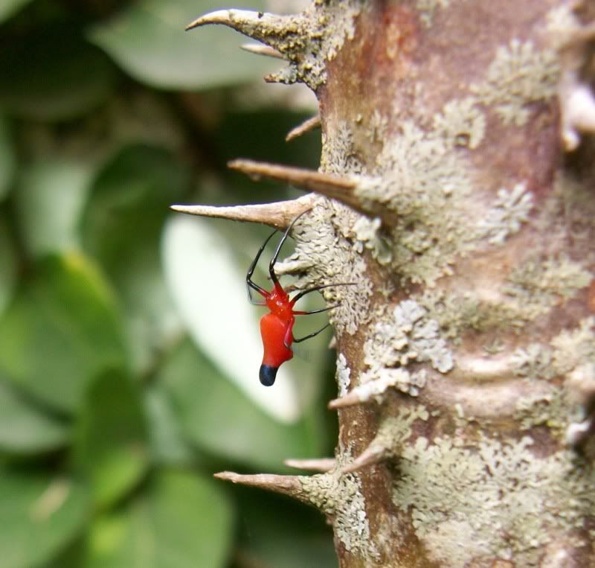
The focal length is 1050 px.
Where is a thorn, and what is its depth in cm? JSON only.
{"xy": [254, 211], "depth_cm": 11.9}
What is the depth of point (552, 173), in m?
0.101
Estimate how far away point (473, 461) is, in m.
0.106
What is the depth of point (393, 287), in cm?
10.9
